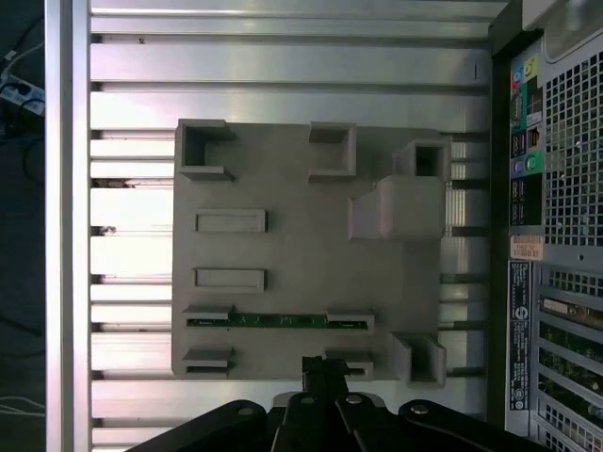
is the surface at (596,277) behind the surface at (289,378) depth-wise
(1) No (2) Yes
1
Guess how far the flat grey plastic holder plate located at (301,253) is from the lens.
(1) 300 mm (2) 141 mm
1
Say the depth of the surface at (171,403).
(1) 571 mm (2) 307 mm
2
Depth of the surface at (311,408) from the viewer?
(1) 71 mm (2) 46 mm (3) 167 mm (4) 109 mm
4
At what distance from the camera does the surface at (277,161) appear?
(1) 299 mm (2) 639 mm
1
What is the distance between the camera and the surface at (310,299)?
(1) 301 mm (2) 131 mm (3) 199 mm (4) 456 mm
1
What distance separates the surface at (87,428) from the camera?
(1) 304 mm (2) 440 mm
1
